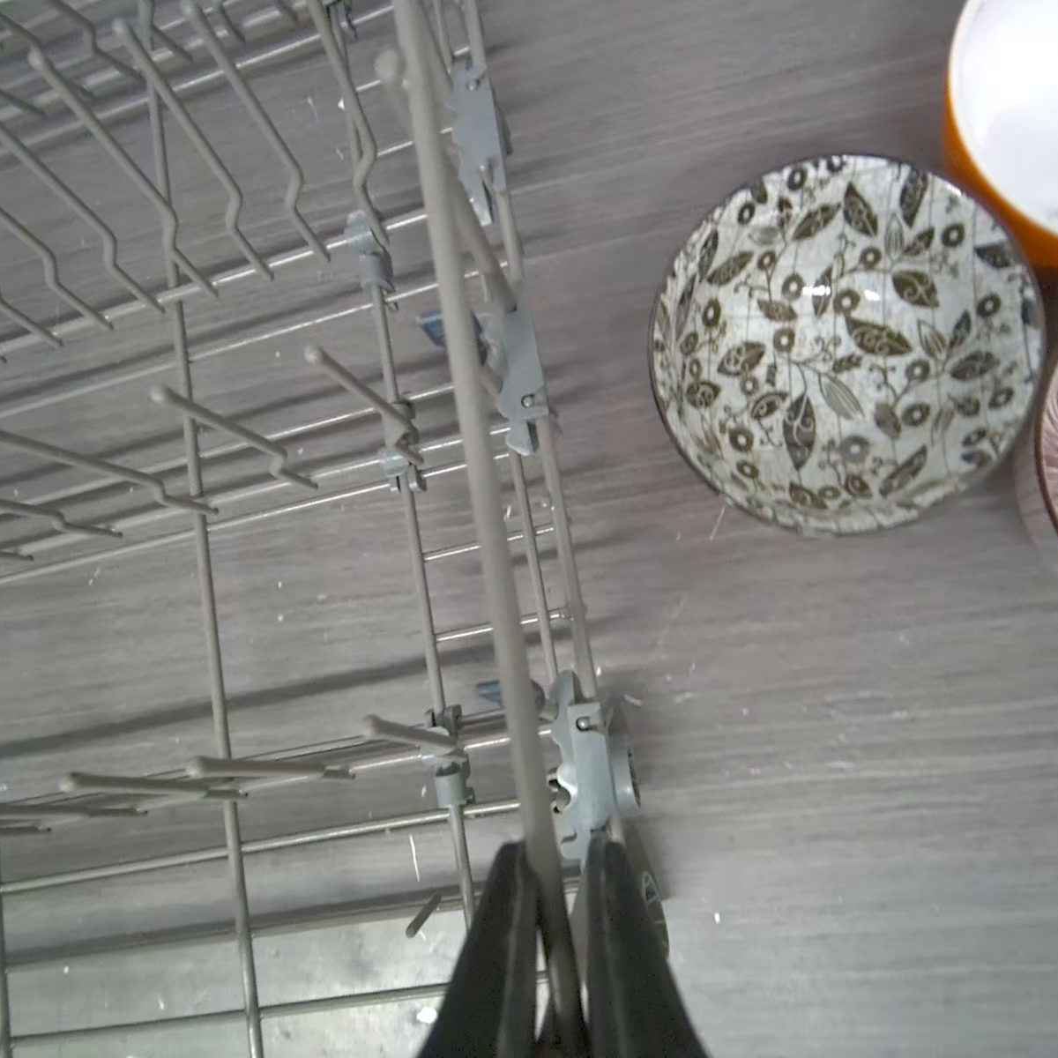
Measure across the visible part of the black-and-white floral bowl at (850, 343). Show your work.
True span ≈ 11.4 cm
Edge pixels: (749, 184), (941, 503)
Span in pixels = √((941 - 749)² + (503 - 184)²) = 372 px
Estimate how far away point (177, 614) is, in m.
0.271
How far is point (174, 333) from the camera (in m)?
0.283
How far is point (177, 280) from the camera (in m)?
0.283
